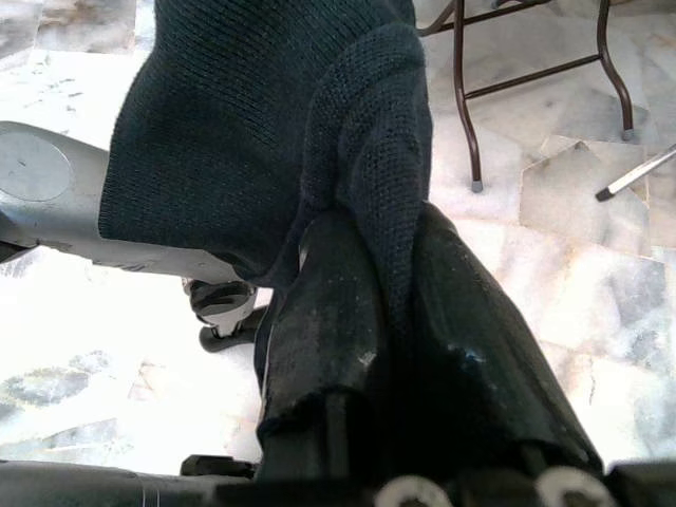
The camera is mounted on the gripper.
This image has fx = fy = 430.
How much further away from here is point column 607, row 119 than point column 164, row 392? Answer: 26.3 cm
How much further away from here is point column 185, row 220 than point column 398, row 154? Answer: 4.2 cm
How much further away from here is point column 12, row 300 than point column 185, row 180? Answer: 82.9 cm
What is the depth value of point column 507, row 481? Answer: 6.1 cm
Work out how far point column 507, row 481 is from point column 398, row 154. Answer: 5.0 cm
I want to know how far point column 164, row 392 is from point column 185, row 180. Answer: 84.3 cm
